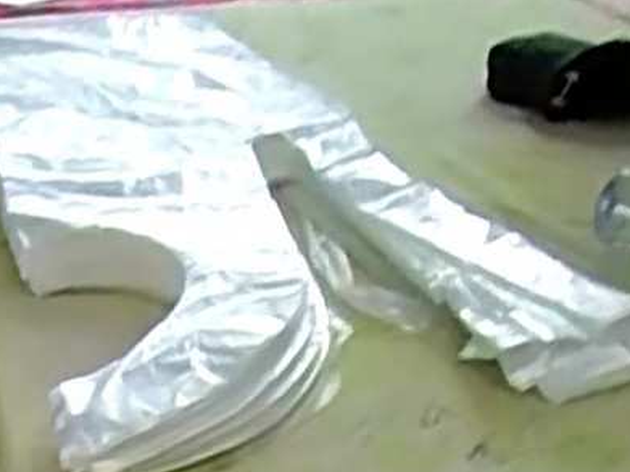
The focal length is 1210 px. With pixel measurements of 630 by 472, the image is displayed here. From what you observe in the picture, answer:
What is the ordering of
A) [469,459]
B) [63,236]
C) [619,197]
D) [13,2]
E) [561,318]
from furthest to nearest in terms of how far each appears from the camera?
1. [13,2]
2. [619,197]
3. [63,236]
4. [561,318]
5. [469,459]

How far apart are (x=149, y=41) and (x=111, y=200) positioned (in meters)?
0.492

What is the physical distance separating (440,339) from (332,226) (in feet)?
0.640

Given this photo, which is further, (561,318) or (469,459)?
(561,318)

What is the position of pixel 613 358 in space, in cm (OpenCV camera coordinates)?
(17.3, 7.1, 70.7)

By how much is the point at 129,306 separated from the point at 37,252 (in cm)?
8.1

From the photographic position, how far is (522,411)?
67.9cm

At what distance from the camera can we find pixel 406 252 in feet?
2.715

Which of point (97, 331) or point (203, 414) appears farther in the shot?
point (97, 331)

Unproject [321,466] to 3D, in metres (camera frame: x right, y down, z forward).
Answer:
(0.003, 0.120, 0.630)

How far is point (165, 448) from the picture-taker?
2.025 ft

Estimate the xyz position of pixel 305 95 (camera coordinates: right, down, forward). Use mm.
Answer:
(-9, -132, 1148)

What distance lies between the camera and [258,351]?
664 mm

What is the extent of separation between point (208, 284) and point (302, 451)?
0.444 ft

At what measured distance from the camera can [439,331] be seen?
0.778 m

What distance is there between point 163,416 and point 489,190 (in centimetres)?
52.5

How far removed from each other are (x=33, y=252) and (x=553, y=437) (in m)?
0.371

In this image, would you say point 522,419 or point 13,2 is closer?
point 522,419

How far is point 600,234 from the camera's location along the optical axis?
0.917 meters

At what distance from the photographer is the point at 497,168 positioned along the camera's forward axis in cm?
108.2

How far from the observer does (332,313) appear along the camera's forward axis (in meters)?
0.781

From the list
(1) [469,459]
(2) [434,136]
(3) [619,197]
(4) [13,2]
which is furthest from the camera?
(4) [13,2]

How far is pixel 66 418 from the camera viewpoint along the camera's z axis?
62.5cm
